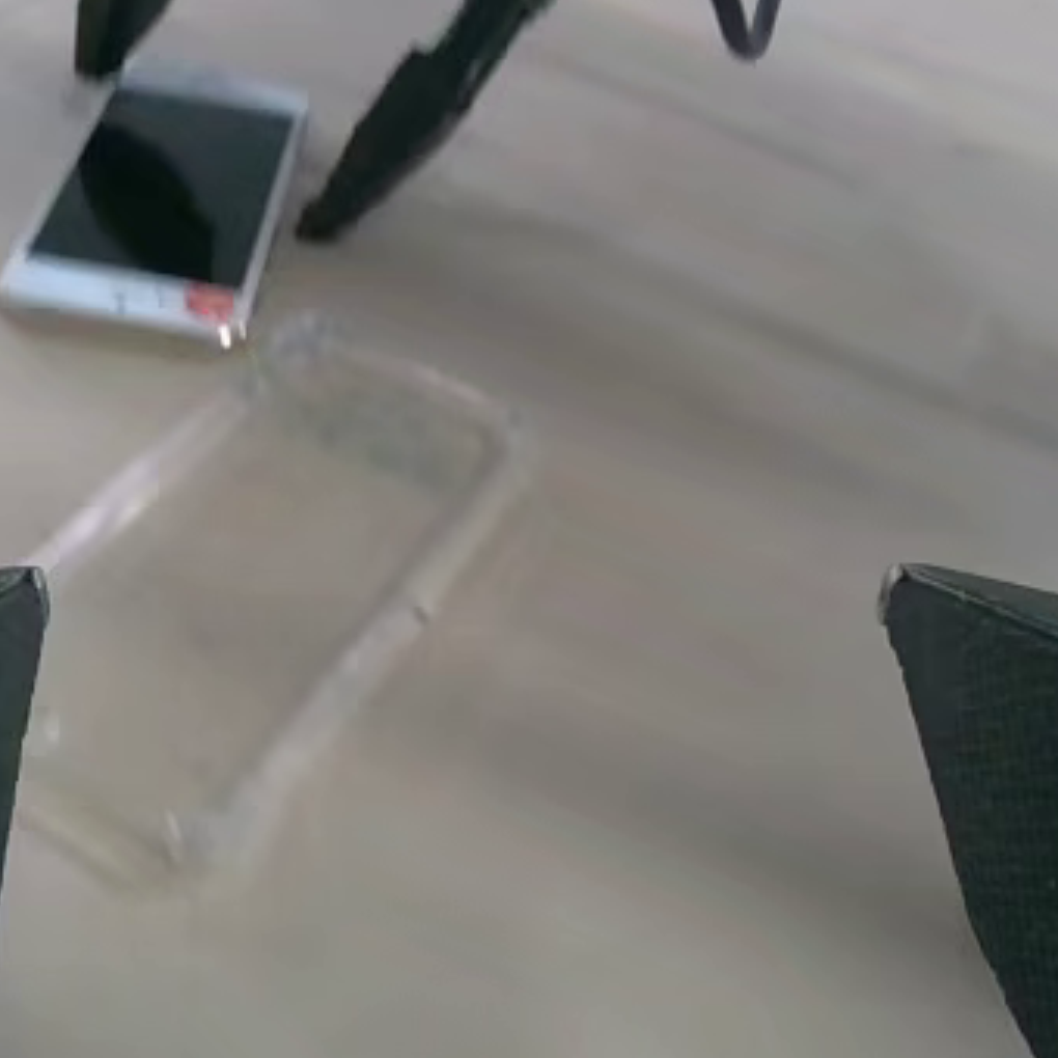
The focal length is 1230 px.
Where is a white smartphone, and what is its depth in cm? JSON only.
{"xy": [154, 238], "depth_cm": 28.1}
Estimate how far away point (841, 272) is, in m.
0.32
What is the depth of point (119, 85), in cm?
32.5
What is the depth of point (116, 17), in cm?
31.6
